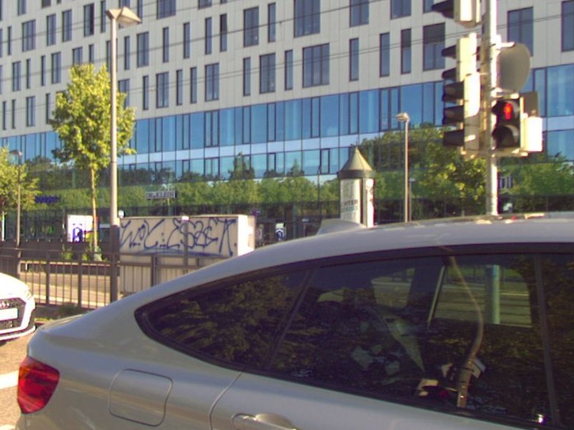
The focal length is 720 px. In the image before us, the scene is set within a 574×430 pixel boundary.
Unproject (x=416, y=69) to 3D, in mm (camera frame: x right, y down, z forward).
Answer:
(7672, -8641, 46635)

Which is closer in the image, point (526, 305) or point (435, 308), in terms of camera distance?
point (526, 305)

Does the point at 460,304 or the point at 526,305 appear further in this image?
the point at 460,304

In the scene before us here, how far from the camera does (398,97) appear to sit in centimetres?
4719

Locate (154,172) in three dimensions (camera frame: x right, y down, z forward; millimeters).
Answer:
(-10392, -3262, 56249)

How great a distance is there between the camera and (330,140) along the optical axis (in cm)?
4904

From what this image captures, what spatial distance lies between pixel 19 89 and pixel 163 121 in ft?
58.2

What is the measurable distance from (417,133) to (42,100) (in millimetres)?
34338

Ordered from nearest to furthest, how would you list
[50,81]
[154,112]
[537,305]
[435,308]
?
[537,305]
[435,308]
[154,112]
[50,81]

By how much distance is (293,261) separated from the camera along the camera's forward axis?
2.44m

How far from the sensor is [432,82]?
46.1 m

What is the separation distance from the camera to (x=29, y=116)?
6784 centimetres

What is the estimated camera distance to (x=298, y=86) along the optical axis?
50376mm

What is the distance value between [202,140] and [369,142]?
1294 cm

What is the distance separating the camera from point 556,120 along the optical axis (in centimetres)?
4289

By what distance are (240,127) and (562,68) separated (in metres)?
20.4

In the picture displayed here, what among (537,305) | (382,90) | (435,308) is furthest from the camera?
(382,90)

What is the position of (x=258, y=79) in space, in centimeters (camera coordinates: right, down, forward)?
(-213, -942, 5220)

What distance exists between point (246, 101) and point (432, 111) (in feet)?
43.5

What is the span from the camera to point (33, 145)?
207 feet

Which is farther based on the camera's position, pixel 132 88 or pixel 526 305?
pixel 132 88

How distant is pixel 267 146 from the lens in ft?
169

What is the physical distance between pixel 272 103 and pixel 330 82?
4.47 m
